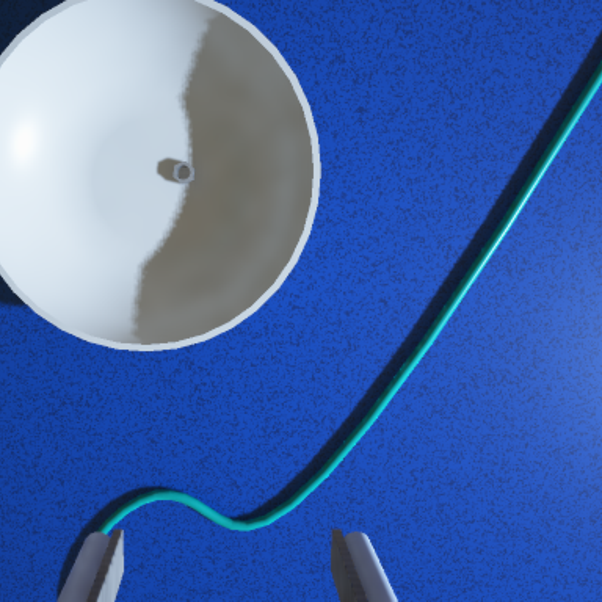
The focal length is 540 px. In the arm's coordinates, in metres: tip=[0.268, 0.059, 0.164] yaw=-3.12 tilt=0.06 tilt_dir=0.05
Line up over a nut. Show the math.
Nut: at (176, 173)
Going straight down, the gripper lands at: (245, 364)
Error right in the picture ≈ -0.035 m
Error up in the picture ≈ 0.097 m
Picture right, in the arm's axes = (cos(yaw), sin(yaw)) = (cos(-3.12), sin(-3.12)) = (-1.000, -0.022)
Picture up, in the arm's axes = (-sin(yaw), cos(yaw)) = (0.022, -1.000)
Move = error right * picture right + error up * picture up = -0.035 * (-1.000, -0.022) + 0.097 * (0.022, -1.000) = (0.037, -0.096) m
New position = tip + move = (0.268, 0.059) + (0.037, -0.096) = (0.305, -0.037) m
Length of the move = sqrt(0.037^2 + (-0.096)^2) = 0.103 m
Lined up already (within 0.02 m)? 0.103 >= 0.02, so no
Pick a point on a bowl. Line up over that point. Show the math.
Bowl: at (113, 154)
Going straight down, the gripper lands at: (245, 364)
Error right in the picture ≈ -0.067 m
Error up in the picture ≈ 0.106 m
Picture right, in the arm's axes = (cos(yaw), sin(yaw)) = (cos(-3.12), sin(-3.12)) = (-1.000, -0.022)
Picture up, in the arm's axes = (-sin(yaw), cos(yaw)) = (0.022, -1.000)
Move = error right * picture right + error up * picture up = -0.067 * (-1.000, -0.022) + 0.106 * (0.022, -1.000) = (0.069, -0.105) m
New position = tip + move = (0.268, 0.059) + (0.069, -0.105) = (0.337, -0.046) m
Length of the move = sqrt(0.069^2 + (-0.105)^2) = 0.126 m
Lined up already (within 0.02 m)? 0.126 >= 0.02, so no
